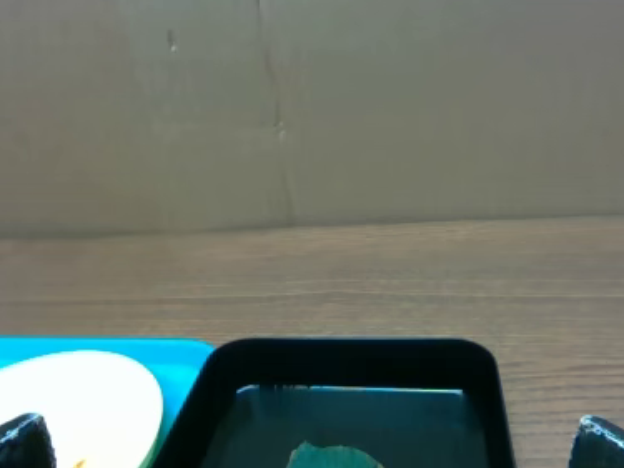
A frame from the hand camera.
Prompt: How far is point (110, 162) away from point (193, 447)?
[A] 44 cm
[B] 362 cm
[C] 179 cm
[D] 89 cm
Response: [A] 44 cm

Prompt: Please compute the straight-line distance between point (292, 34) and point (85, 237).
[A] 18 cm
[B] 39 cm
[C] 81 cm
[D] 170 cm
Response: [B] 39 cm

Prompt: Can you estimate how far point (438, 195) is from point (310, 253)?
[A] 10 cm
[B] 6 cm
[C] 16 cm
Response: [C] 16 cm

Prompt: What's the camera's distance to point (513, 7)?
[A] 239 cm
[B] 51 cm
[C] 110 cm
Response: [B] 51 cm

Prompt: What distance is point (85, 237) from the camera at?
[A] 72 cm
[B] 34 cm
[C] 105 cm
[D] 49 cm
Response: [A] 72 cm

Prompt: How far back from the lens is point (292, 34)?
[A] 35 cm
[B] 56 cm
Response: [B] 56 cm

